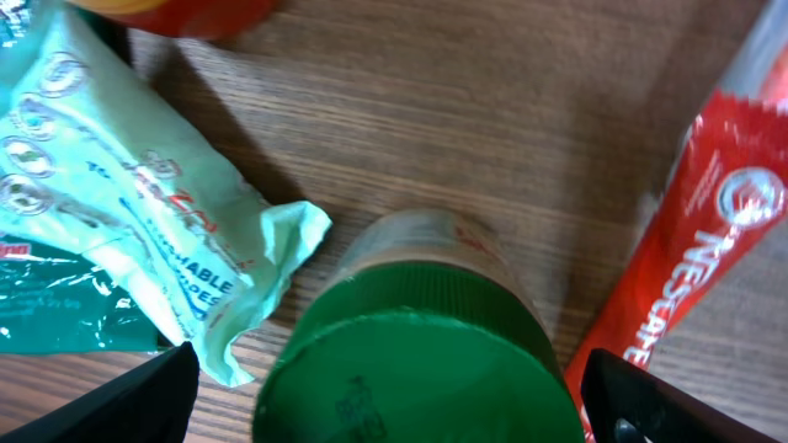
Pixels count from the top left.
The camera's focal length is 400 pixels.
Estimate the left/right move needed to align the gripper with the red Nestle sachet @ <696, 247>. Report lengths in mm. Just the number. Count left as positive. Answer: -84
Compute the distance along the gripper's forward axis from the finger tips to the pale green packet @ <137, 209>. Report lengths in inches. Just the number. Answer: 1.5
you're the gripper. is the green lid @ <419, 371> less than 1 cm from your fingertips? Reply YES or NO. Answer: NO
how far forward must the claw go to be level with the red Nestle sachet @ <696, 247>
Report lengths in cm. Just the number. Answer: 2.5
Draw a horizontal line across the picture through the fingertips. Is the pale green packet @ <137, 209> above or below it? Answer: above
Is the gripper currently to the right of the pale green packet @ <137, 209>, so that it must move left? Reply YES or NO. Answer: YES
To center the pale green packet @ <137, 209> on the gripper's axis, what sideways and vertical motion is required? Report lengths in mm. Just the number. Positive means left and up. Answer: (77, 24)
